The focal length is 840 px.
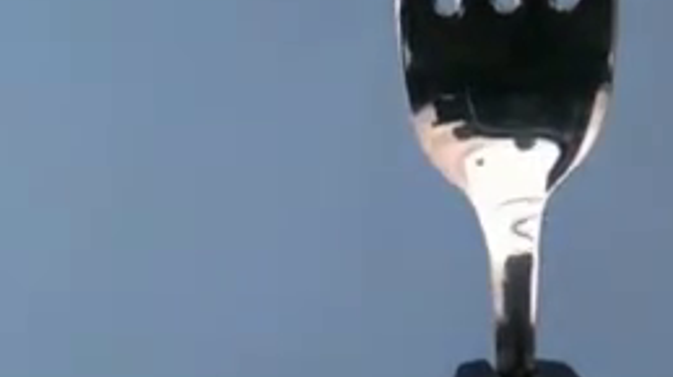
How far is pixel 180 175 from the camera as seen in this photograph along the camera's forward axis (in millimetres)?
202

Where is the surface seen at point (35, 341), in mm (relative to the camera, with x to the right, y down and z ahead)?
(-69, 36, 201)

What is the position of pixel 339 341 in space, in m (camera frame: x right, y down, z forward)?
(0.001, 0.034, 0.182)

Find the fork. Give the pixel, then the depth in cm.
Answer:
(507, 55), 10.3 cm

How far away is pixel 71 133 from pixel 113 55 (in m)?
0.021

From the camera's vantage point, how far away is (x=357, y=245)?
18.7 centimetres

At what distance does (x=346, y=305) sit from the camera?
0.604 ft

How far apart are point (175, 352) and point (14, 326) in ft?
0.133

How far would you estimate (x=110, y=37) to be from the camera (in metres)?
0.216

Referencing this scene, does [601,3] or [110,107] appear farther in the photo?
[110,107]

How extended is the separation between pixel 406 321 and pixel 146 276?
6.2 centimetres

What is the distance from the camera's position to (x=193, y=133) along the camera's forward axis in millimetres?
204

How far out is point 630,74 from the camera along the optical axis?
18.0 cm

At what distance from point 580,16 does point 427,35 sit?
1.9 cm

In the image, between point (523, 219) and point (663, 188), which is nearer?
point (523, 219)

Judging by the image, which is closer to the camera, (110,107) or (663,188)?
(663,188)

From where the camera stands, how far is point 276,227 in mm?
193

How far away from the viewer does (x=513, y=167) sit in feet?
0.336
